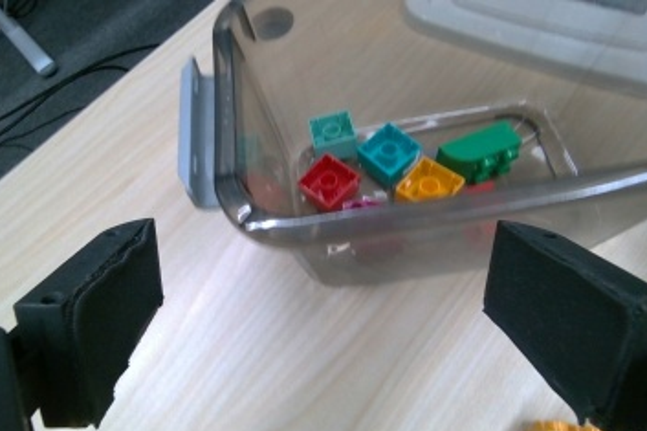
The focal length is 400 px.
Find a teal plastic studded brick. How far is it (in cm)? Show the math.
Position in the image: (389, 151)
Endpoints: (370, 175), (404, 132)
Size in the image = √((404 - 370)² + (175 - 132)²) = 55 px
True size ≈ 3.8 cm
Depth = focal length · true size / size in the image = 400 · 3.8 / 55 = 27.6 cm
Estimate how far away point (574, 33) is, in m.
0.289
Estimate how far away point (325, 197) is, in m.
0.284
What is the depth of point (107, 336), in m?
0.071
